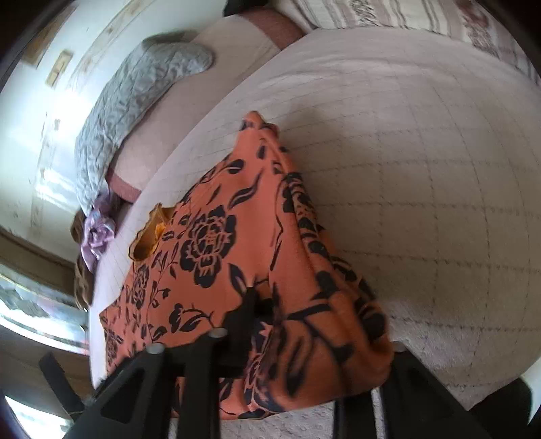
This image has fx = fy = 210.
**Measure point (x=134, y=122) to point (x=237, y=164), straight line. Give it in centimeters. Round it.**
47

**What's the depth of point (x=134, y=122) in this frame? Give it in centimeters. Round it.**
41

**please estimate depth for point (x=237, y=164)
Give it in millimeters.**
197

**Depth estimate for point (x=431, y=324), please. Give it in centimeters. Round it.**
8

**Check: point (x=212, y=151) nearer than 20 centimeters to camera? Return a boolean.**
false

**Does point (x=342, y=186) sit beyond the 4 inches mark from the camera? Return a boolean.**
true

